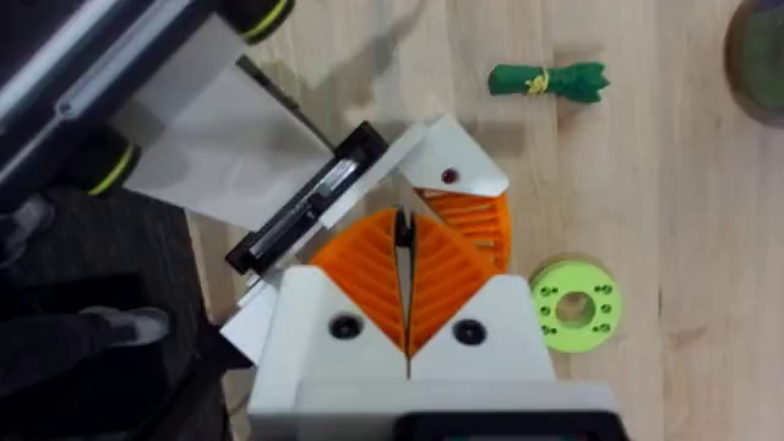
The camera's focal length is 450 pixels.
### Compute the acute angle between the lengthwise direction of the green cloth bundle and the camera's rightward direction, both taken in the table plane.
1°.

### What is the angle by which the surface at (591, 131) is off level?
0°.

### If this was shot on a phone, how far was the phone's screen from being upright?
79°.

